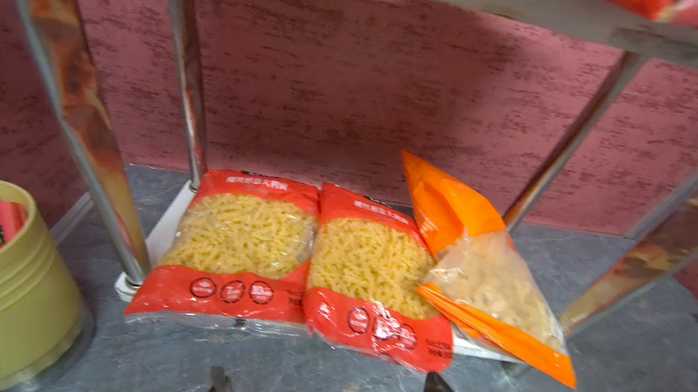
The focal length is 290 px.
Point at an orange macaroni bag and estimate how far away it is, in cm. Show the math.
Location: (482, 287)
Edges: (404, 151), (514, 355)
Apparent size = sqrt((514 - 404)^2 + (355 - 151)^2) = 232 px
Real size: about 26.8 cm
Depth = focal length * real size / apparent size = 290 * 26.8 / 232 = 33.5 cm
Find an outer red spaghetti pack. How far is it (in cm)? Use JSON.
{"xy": [226, 278], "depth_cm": 27.5}
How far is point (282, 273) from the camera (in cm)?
29.9
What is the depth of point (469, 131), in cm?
53.6
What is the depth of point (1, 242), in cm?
24.5
